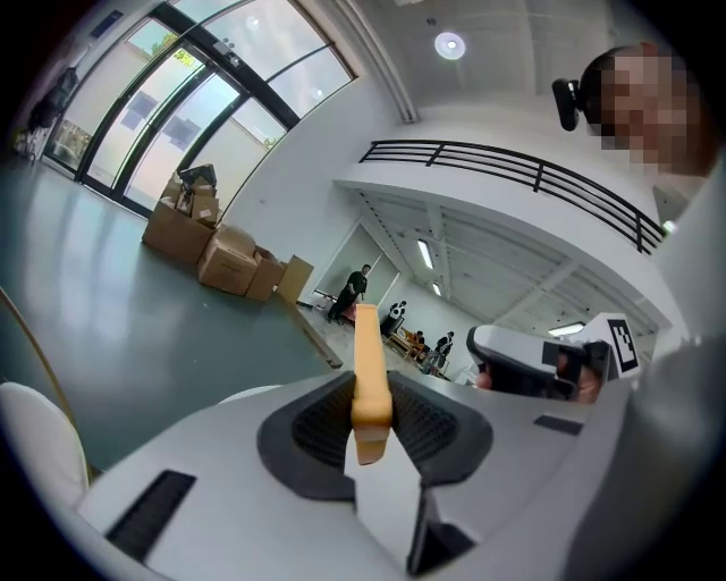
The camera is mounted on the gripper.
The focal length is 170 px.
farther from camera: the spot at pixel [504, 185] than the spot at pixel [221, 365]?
yes
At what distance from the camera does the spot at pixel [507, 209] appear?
1.31 m
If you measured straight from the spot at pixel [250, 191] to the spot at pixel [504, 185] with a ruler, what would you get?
3.33 m
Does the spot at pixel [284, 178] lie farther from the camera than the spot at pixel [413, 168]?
yes
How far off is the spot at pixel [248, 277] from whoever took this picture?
1.80 m
